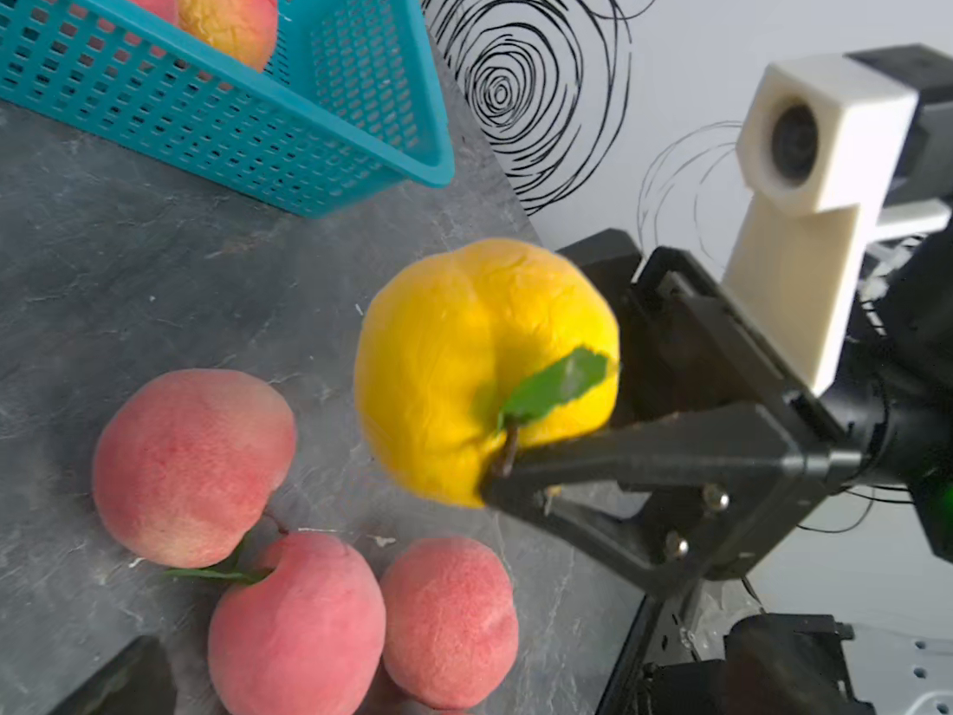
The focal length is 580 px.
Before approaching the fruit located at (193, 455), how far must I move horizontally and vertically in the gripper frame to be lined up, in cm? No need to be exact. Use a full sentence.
It's 10 cm left and 5 cm down in the gripper's frame.
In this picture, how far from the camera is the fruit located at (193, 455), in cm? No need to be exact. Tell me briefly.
Maybe 22 cm.
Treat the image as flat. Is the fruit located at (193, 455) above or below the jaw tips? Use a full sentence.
In the image, the fruit located at (193, 455) is above the jaw tips.
